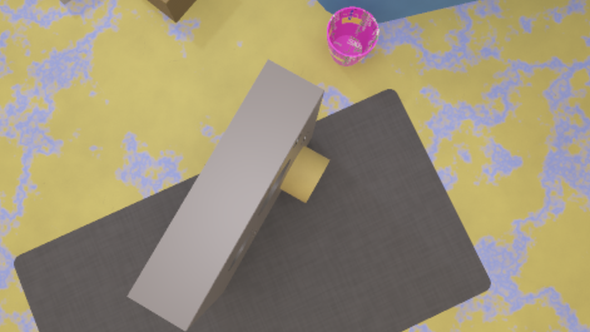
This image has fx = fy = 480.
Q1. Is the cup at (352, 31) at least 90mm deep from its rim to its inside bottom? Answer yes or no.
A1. No.

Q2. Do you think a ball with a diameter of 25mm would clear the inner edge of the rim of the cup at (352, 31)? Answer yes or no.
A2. Yes.

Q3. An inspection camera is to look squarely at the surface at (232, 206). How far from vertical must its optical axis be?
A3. Approx. 0°.

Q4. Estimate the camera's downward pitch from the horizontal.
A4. Approx. 83°.

